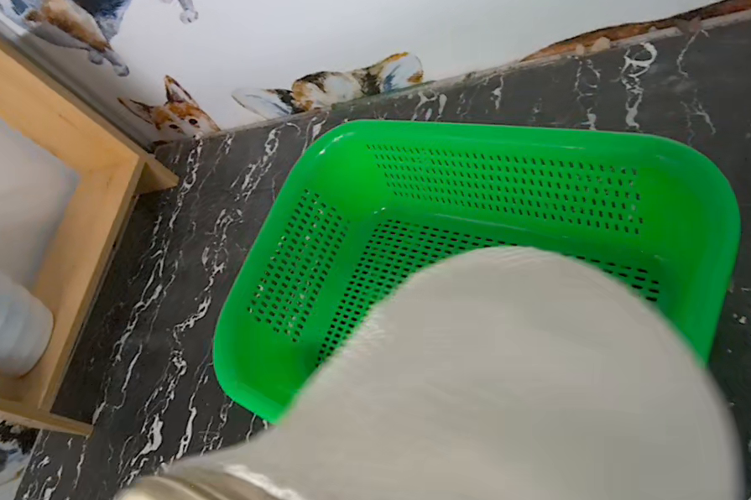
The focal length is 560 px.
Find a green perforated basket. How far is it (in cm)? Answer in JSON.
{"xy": [396, 197], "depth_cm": 58.8}
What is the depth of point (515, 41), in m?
0.61
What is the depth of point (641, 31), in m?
0.56
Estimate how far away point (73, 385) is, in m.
0.78
